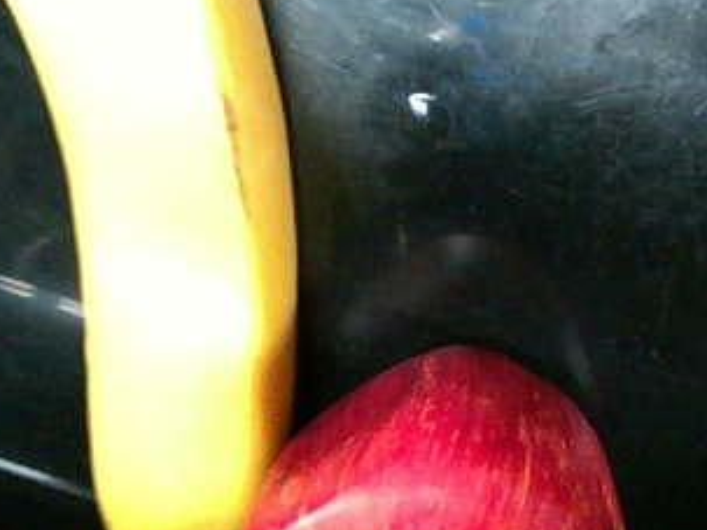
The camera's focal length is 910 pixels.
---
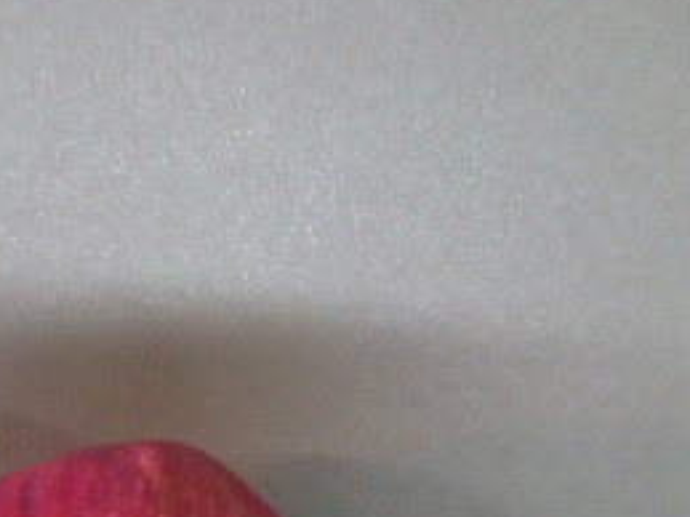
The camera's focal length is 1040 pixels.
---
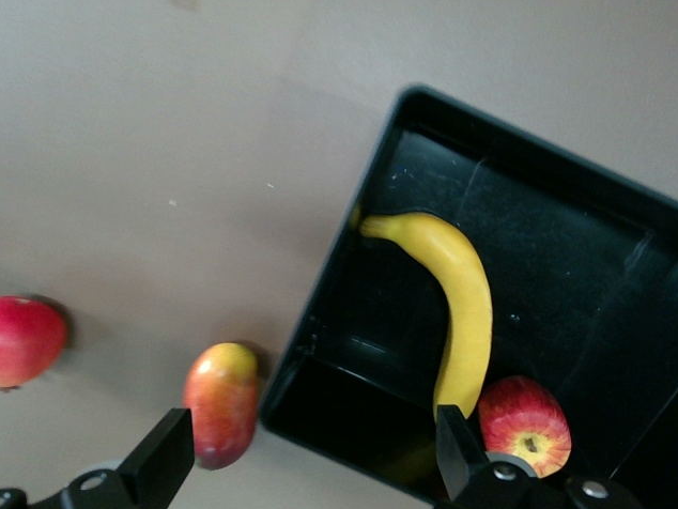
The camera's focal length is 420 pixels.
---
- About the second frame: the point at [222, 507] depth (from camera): 11.4 cm
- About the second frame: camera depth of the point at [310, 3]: 16.3 cm
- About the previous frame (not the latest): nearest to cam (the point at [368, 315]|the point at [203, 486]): the point at [203, 486]
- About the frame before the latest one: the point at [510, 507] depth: 16.6 cm
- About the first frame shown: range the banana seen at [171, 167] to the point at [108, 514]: 7.2 cm
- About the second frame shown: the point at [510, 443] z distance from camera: 16.6 cm
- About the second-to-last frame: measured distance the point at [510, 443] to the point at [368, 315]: 3.0 cm
